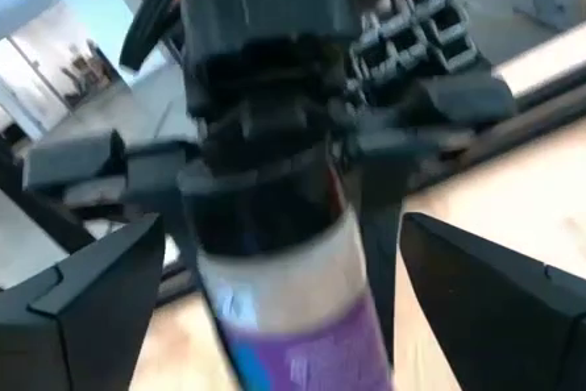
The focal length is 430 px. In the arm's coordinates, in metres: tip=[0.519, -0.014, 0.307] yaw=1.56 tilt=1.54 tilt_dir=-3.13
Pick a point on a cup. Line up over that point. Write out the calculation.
Cup: at (296, 299)
Where the gripper would land: (282, 230)
Offset right in the picture: about -0.005 m, ignoring height (the point only appears right of the landing spot because of the viewpoint)
Offset up in the picture: about -0.006 m
Picture right, in the arm's axes = (cos(yaw), sin(yaw)) = (cos(1.56), sin(1.56)) = (0.011, 1.000)
Picture up, in the arm's axes = (-sin(yaw), cos(yaw)) = (-1.000, 0.011)
Move = offset right * picture right + offset up * picture up = -0.005 * (0.011, 1.000) + (-0.006) * (-1.000, 0.011) = (0.006, -0.005) m
Goal = tip + move = (0.519, -0.014) + (0.006, -0.005) = (0.525, -0.019) m
Length of the move = sqrt(0.006^2 + (-0.005)^2) = 0.008 m
Already lined up (within 0.02 m)? 0.008 < 0.02, so yes
